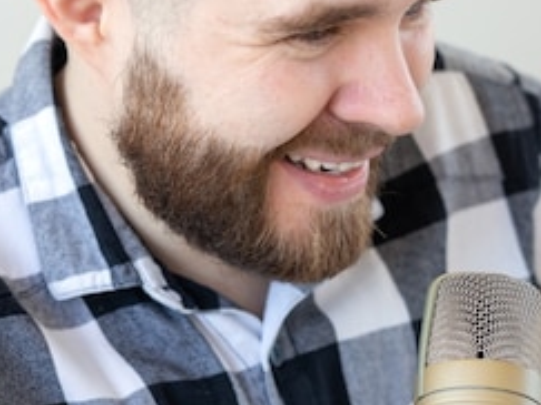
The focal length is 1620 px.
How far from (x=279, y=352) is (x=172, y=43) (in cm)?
25

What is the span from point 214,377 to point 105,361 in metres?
0.08

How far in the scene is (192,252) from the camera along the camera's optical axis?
1.21 meters

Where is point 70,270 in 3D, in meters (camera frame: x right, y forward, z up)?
(-0.14, 1.14, -0.05)

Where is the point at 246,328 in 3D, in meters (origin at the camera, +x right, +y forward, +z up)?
(-0.02, 1.19, -0.09)

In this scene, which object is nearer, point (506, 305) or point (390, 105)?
point (506, 305)

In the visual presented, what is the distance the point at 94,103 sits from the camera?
3.96 feet

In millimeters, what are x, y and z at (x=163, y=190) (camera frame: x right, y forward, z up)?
(-76, 1150, 9)

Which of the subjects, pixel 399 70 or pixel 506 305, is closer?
pixel 506 305

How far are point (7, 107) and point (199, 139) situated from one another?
0.19 m

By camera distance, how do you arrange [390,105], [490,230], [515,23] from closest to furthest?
[390,105], [490,230], [515,23]

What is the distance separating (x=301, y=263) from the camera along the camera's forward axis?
1.15m

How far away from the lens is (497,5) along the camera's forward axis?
11.3ft

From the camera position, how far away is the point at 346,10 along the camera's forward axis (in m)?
1.05

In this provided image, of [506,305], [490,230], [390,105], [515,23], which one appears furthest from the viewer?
[515,23]

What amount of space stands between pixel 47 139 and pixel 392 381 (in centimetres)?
33

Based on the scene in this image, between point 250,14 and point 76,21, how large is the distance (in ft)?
0.54

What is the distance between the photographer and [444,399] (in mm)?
827

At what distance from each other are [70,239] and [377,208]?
0.25 m

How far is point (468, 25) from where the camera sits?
3407mm

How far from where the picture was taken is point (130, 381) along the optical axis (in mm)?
1135

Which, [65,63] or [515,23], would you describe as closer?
[65,63]

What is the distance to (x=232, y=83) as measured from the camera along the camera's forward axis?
109 centimetres
